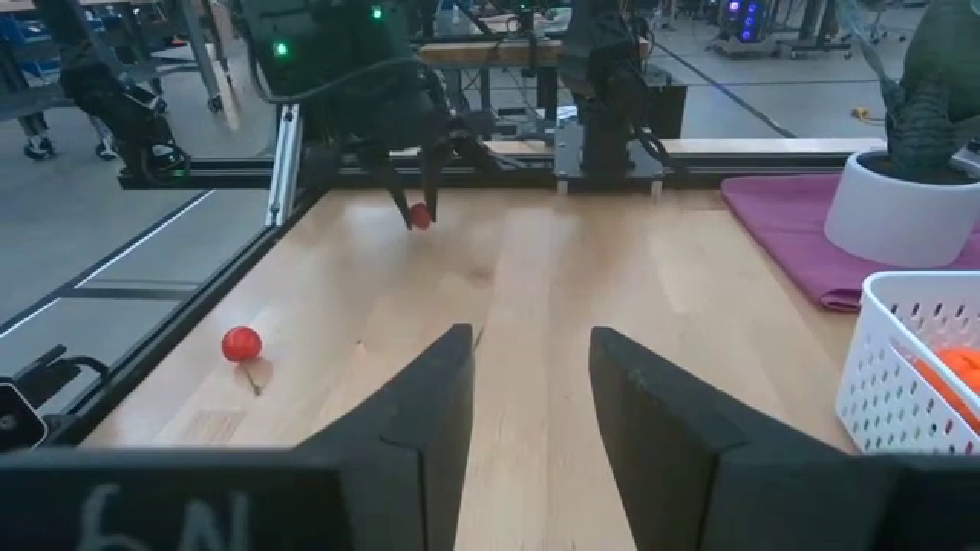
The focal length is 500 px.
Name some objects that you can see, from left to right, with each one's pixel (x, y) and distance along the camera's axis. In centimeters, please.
1. orange object: [239, 345], 34.3 cm
2. orange object: [420, 218], 49.8 cm
3. purple cloth: [786, 215], 49.2 cm
4. white plastic basket: [884, 403], 24.2 cm
5. potted cactus: [910, 202], 38.8 cm
6. orange object: [965, 361], 24.9 cm

